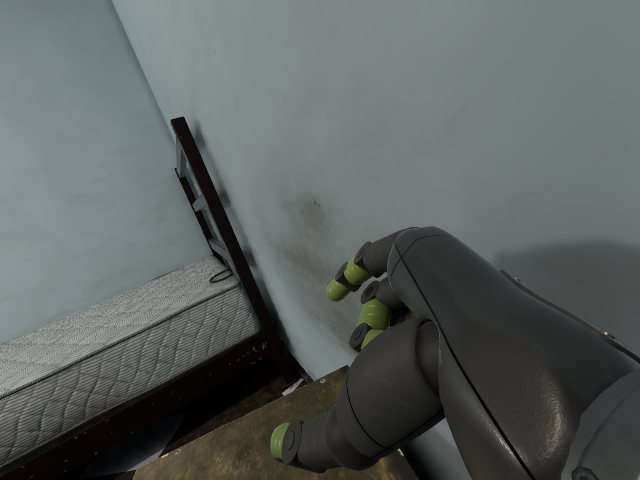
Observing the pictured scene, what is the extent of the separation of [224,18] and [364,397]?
1.651 ft

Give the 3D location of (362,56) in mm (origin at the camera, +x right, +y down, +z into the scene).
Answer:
(31, -133, 234)

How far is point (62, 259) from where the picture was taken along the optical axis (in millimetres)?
1644

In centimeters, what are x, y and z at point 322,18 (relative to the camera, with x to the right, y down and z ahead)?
(0.2, -17.6, 25.6)

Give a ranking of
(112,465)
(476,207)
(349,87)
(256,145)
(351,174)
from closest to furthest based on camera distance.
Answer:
(476,207), (349,87), (351,174), (256,145), (112,465)

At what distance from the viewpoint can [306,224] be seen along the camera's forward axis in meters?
0.483

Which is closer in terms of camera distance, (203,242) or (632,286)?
(632,286)

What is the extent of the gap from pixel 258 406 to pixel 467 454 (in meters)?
1.122

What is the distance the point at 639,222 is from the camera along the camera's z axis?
0.133 metres

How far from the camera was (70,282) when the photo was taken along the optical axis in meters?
1.662

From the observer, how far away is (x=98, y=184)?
5.540 ft

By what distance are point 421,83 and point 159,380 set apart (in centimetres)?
104.9

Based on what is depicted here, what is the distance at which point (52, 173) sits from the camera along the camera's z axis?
1609 millimetres

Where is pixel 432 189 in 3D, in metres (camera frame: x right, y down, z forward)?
(0.079, -0.036, 0.227)

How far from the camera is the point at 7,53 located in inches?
59.76

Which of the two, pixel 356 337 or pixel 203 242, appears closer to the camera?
pixel 356 337

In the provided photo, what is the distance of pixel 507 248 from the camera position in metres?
0.193

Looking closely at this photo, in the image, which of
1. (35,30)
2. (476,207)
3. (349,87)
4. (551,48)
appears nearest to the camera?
(551,48)

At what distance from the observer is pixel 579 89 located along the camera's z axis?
0.132 metres

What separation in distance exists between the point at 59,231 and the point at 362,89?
1938mm

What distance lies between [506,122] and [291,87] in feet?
0.810

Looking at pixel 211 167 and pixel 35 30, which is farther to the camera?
pixel 35 30

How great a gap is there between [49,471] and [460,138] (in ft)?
4.043
